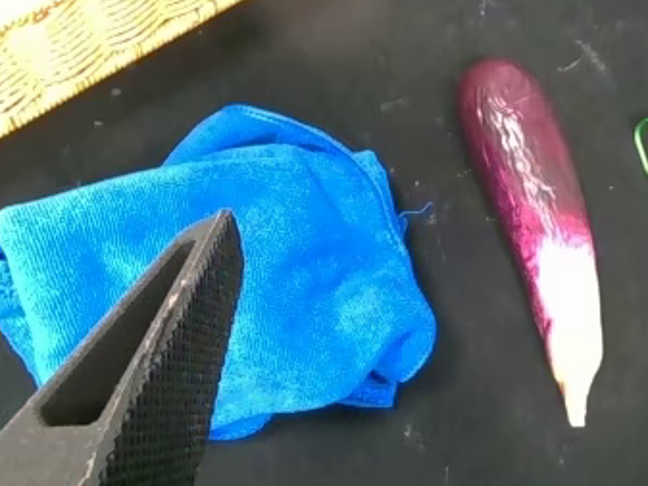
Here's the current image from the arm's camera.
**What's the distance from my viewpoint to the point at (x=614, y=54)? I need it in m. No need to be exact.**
It's 0.32 metres away.

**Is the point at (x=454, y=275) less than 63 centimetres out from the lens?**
Yep.

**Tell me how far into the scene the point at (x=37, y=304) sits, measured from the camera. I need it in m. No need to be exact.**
The camera is 0.22 metres from the point at (x=37, y=304).

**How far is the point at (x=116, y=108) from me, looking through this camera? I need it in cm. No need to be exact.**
I'd estimate 31 centimetres.

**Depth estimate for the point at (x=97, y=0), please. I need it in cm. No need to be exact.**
The camera is 26 centimetres from the point at (x=97, y=0).

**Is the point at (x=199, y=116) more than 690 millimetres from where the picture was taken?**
Nope.

